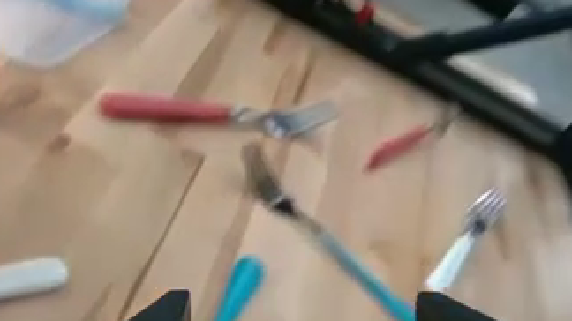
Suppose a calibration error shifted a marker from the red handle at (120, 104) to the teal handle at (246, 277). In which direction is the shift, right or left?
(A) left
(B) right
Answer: B
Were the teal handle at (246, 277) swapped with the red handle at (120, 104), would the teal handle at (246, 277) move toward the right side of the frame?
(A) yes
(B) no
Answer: B
